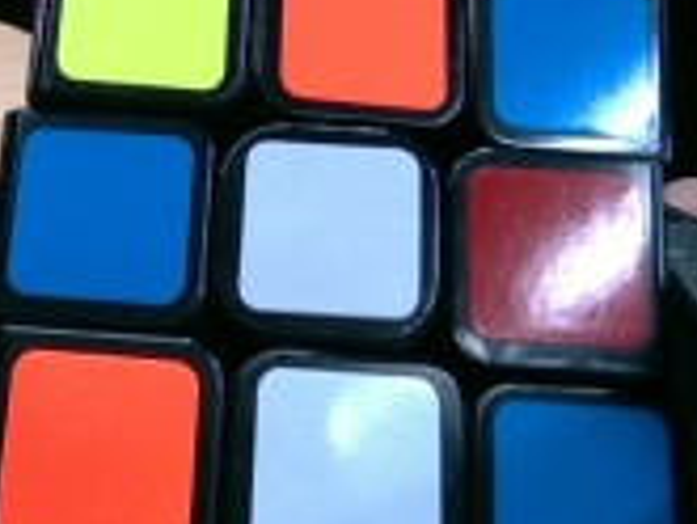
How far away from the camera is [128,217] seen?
3.35 inches

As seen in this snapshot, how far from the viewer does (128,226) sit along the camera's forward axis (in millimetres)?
85

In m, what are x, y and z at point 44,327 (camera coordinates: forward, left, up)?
(0.083, 0.029, -0.006)

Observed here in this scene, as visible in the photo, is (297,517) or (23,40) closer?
(297,517)

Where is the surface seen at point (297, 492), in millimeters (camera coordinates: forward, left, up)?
(82, 5, -20)

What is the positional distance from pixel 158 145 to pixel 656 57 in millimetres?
51

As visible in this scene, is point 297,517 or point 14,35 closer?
point 297,517

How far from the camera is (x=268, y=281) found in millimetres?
86

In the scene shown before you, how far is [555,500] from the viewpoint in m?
0.09

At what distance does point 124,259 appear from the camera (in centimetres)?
8.4

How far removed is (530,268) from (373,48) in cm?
2.6

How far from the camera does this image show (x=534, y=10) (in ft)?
0.31

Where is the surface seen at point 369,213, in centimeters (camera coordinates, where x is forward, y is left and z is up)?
(8.8, -0.2, 0.5)

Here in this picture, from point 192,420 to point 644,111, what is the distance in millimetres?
54

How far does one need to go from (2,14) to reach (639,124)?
5.180 feet

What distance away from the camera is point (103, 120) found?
0.284 ft

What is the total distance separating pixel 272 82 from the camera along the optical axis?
0.290 feet

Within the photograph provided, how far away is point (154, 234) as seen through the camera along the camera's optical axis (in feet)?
0.28

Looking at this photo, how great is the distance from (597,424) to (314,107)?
0.04 metres

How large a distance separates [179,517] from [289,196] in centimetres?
3.1

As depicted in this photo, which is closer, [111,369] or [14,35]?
[111,369]
